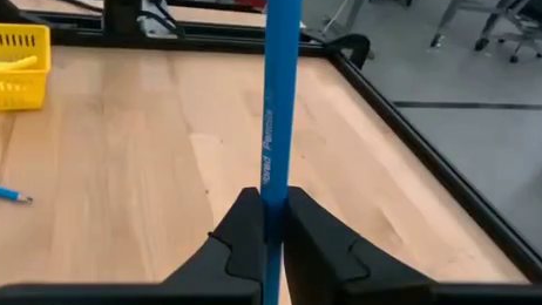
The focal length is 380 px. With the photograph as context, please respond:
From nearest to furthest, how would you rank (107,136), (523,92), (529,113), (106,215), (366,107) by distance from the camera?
(106,215)
(107,136)
(366,107)
(529,113)
(523,92)

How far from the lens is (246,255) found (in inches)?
2.61

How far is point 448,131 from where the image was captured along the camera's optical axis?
2465 mm

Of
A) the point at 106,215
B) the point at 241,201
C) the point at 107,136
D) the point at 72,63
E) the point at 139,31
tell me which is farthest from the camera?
the point at 139,31

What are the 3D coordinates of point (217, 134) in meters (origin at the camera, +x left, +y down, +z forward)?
(0.066, -0.022, 0.455)

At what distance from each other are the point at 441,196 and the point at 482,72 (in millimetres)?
3457

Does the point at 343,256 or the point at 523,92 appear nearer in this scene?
the point at 343,256

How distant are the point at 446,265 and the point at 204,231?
242mm

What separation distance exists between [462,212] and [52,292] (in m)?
0.499

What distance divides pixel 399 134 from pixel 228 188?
288mm

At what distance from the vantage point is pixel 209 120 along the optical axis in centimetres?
47.3

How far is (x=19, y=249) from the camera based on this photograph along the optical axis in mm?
281

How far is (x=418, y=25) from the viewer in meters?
4.071

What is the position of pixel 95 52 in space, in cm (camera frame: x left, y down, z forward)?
(25.8, -14.7, 52.6)

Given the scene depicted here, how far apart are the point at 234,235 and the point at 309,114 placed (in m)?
0.478

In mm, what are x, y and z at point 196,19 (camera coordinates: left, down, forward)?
(138, -246, 677)

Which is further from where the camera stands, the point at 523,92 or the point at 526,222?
the point at 523,92

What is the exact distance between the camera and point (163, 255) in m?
0.314

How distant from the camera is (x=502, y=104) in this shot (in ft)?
9.791

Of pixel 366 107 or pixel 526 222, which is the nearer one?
pixel 366 107

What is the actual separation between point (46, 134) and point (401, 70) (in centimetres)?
299.0

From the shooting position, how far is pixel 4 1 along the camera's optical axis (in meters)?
0.454

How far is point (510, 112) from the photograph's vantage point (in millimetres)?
2937
